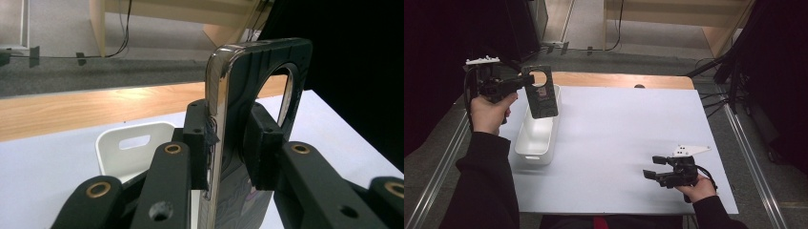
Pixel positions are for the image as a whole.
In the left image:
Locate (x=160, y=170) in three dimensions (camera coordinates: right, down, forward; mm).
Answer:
(-12, 17, 63)

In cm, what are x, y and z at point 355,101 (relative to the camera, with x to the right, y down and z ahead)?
(78.9, -6.3, 104.8)

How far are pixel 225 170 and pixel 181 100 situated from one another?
39.3cm

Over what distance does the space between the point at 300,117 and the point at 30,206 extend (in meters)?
0.571

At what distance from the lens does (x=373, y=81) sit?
3.165ft

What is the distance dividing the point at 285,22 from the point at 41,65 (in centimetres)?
161.6

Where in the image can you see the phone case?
(257, 88)

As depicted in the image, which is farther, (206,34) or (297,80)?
(206,34)

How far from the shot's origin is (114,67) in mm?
1481

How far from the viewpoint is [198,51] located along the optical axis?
78.85 inches

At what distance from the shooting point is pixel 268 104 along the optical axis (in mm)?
542

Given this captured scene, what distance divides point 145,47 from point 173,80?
45.8 centimetres

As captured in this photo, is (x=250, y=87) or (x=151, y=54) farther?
(x=151, y=54)

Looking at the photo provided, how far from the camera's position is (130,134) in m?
0.250

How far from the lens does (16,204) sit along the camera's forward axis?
243 millimetres

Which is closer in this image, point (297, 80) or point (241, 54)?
point (241, 54)

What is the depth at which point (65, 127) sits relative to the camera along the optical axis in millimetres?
342

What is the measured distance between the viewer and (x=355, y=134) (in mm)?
578
